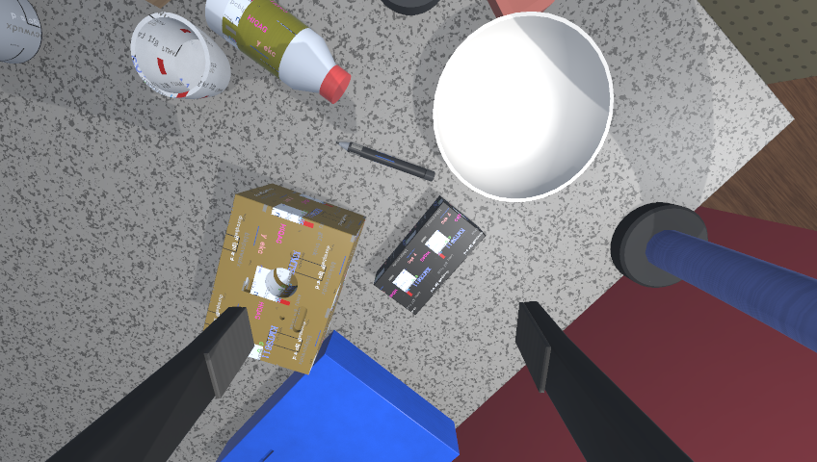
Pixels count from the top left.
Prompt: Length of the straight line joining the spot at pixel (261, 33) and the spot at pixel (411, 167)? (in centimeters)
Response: 17

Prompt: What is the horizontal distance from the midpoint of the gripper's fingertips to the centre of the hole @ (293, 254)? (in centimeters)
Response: 9

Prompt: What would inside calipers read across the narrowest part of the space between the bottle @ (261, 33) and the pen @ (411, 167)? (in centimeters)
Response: 4

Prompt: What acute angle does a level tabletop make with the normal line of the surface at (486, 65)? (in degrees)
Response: 48

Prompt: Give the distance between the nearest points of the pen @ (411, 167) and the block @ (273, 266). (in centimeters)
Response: 6

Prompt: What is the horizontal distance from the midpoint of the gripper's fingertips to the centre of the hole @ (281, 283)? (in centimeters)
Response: 11

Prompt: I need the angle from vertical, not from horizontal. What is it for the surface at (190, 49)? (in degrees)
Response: 90

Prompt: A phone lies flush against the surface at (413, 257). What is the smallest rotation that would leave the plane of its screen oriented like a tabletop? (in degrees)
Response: 0

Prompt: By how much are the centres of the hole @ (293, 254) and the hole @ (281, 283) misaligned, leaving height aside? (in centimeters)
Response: 3

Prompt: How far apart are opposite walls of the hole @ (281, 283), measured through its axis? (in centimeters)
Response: 3

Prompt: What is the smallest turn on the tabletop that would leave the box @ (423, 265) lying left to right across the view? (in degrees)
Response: 51

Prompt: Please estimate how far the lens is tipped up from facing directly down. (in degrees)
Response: 15

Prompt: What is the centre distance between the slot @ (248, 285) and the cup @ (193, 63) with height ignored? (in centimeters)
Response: 20

